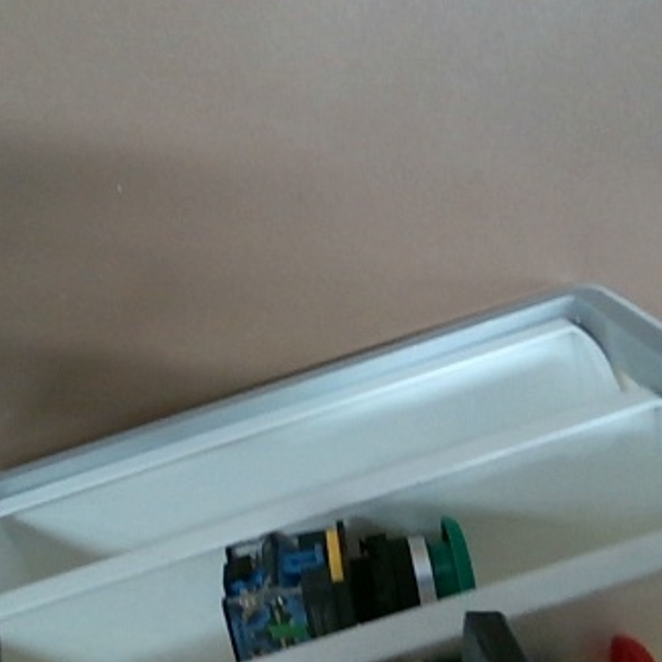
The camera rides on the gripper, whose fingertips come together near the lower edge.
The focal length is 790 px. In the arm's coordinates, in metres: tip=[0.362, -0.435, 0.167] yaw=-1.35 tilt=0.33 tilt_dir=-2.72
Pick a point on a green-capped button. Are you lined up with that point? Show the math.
Green-capped button: pixel (443, 555)
Where the gripper would land: (230, 319)
Gap right in the picture: about 0.063 m
Gap up in the picture: about -0.037 m
Picture right, in the arm's axes = (cos(yaw), sin(yaw)) = (cos(-1.35), sin(-1.35)) = (0.219, -0.976)
Picture up, in the arm's axes = (-sin(yaw), cos(yaw)) = (0.976, 0.219)
Move = gap right * picture right + gap up * picture up = 0.063 * (0.219, -0.976) + (-0.037) * (0.976, 0.219) = (-0.022, -0.070) m
Goal = tip + move = (0.362, -0.435) + (-0.022, -0.070) = (0.340, -0.505) m
Distance to move = sqrt((-0.022)^2 + (-0.070)^2) = 0.073 m
Lined up (within 0.02 m)? 0.073 >= 0.02, so no
